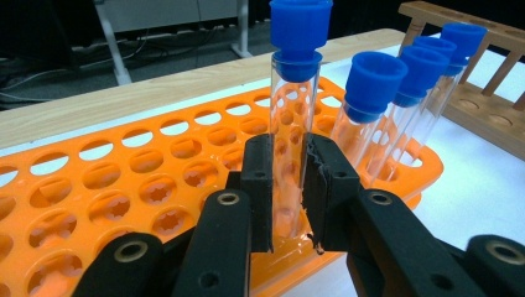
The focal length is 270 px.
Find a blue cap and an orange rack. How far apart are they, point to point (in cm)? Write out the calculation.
Blue cap: at (378, 71), depth ≈ 8.2 cm
Orange rack: at (123, 180), depth ≈ 13.6 cm
Difference in the image plane ≈ 11.3 cm
Depth difference = 13.6 - 8.2 = 5.4 cm
Total distance = √(difference in the image plane² + depth difference²) = √(11.3² + 5.4²) = 12.5 cm
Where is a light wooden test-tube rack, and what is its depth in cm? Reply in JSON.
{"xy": [482, 111], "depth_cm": 26.4}
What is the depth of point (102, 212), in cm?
12.7
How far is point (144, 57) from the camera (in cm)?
169.3
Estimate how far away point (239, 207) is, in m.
0.07
